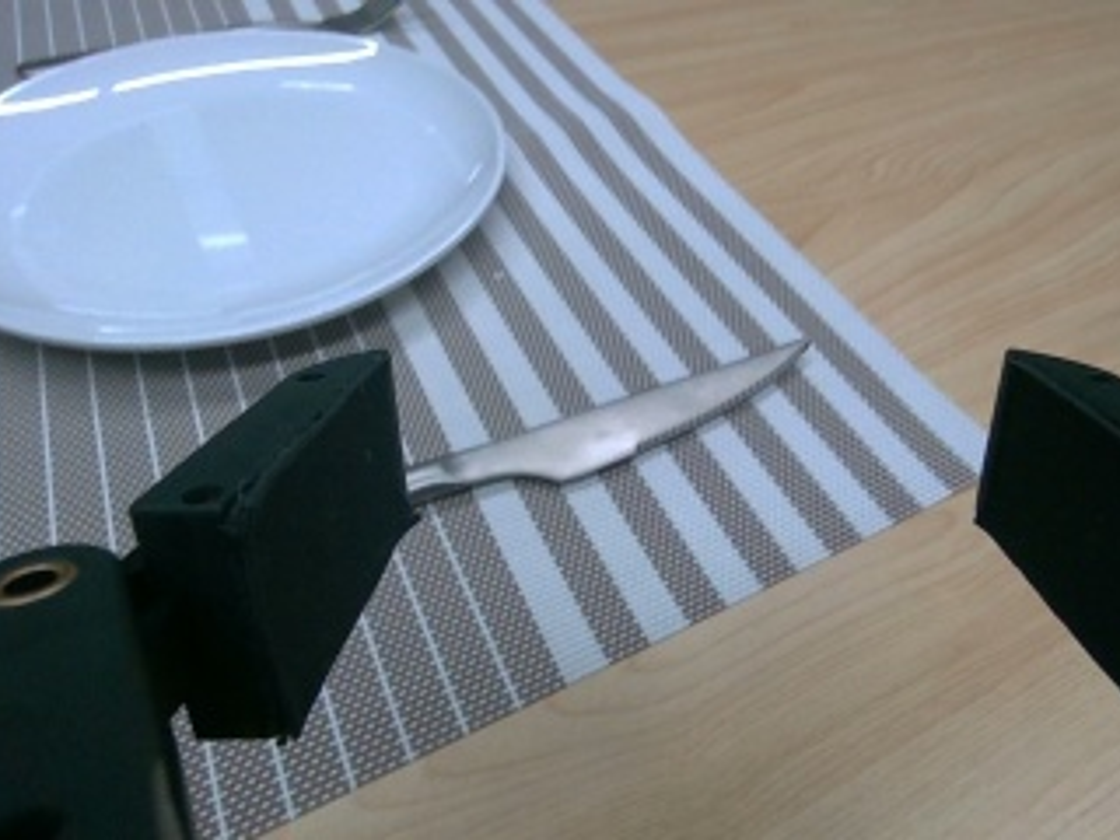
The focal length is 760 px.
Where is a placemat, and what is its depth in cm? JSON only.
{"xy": [621, 281], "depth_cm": 27.7}
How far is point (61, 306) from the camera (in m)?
0.240
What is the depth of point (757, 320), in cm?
26.9
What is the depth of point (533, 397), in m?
0.238
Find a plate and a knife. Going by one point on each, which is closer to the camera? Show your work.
Plate: pixel (215, 183), depth ≈ 29.4 cm
Knife: pixel (596, 439), depth ≈ 22.3 cm
Depths: 22.3 < 29.4
Answer: knife
